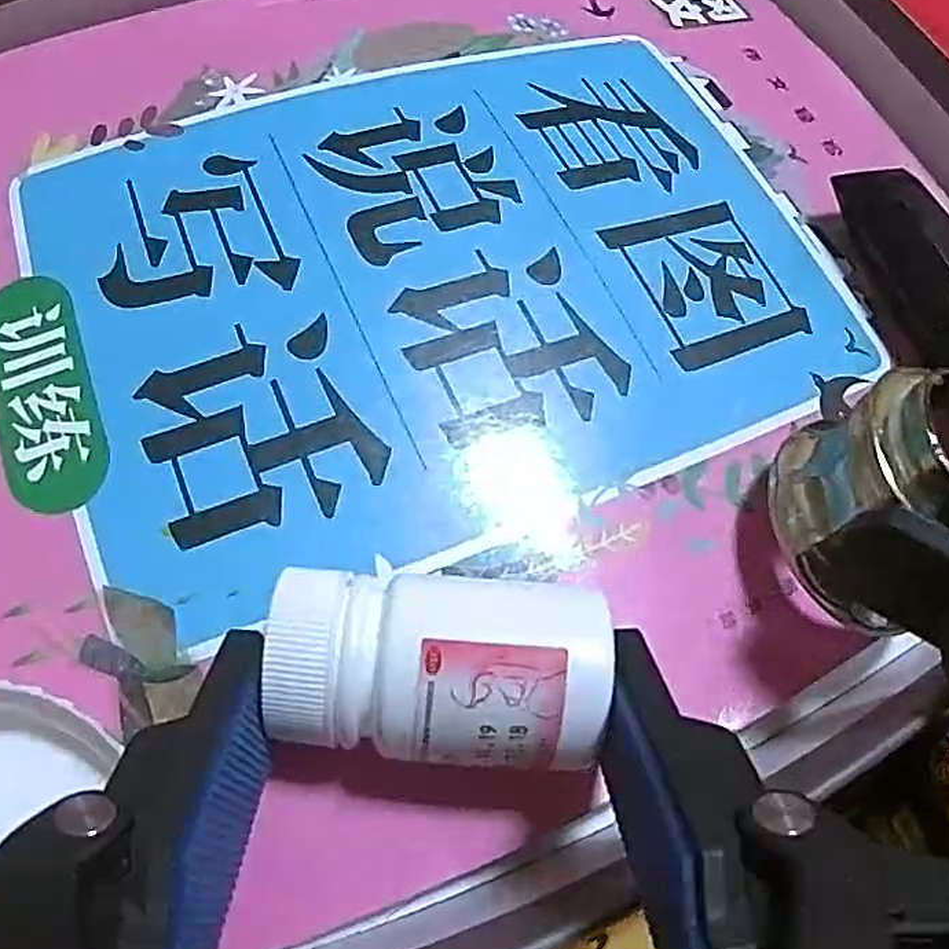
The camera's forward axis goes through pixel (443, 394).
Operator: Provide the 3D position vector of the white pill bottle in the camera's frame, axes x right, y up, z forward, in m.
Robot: (0.007, -0.033, 0.104)
